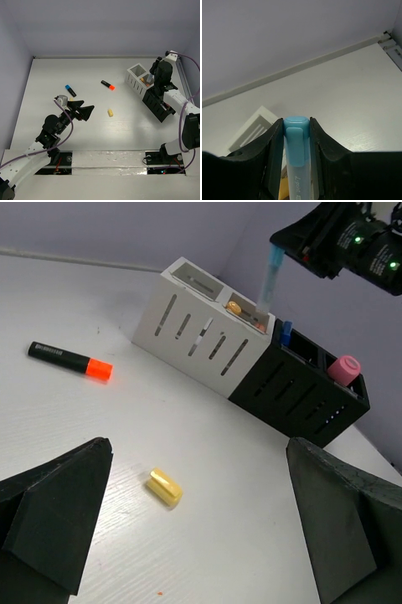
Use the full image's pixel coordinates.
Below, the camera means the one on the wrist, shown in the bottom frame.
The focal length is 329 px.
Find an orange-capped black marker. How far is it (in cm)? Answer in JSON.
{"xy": [69, 359], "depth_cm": 42.4}
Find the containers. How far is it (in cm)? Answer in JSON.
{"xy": [171, 328], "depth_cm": 51.0}
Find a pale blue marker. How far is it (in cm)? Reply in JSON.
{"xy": [269, 279], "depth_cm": 48.9}
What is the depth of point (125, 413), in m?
0.431
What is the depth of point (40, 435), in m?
0.350
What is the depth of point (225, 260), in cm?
94.9
